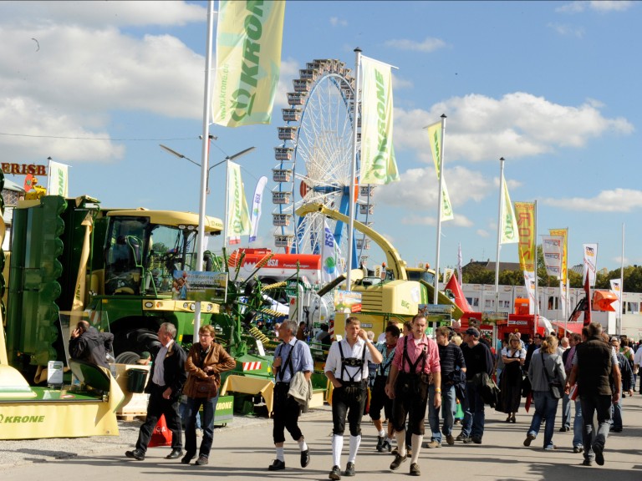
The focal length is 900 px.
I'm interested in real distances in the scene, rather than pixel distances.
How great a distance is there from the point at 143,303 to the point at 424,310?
28.1 ft

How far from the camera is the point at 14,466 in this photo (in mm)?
9789

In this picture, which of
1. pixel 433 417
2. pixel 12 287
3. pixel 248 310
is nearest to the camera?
pixel 433 417

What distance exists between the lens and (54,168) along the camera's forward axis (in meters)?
26.0

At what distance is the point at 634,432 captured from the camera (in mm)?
16484

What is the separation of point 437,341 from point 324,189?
35.9 meters

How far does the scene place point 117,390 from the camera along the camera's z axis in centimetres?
1199

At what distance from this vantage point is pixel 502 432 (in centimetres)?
1544

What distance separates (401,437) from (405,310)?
12.4 meters

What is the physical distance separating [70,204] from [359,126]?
32816 millimetres

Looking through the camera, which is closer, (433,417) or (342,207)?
(433,417)

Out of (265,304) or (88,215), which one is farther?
(265,304)

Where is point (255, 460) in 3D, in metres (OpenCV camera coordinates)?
(-0.79, 2.65, 10.87)

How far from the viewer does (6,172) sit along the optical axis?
4866 cm

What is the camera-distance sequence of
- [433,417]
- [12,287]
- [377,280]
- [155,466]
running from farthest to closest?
[377,280], [12,287], [433,417], [155,466]

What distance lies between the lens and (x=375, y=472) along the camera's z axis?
1042 cm

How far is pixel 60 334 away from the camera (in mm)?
14883

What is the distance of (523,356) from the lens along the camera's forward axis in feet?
52.5

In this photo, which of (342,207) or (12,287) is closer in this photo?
(12,287)

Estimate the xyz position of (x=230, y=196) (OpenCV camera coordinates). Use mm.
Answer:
(-3354, -1623, 33406)

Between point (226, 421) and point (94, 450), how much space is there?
352 centimetres

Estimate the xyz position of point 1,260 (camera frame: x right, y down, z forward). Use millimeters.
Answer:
(-4524, 290, 12781)

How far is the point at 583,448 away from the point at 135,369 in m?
6.43
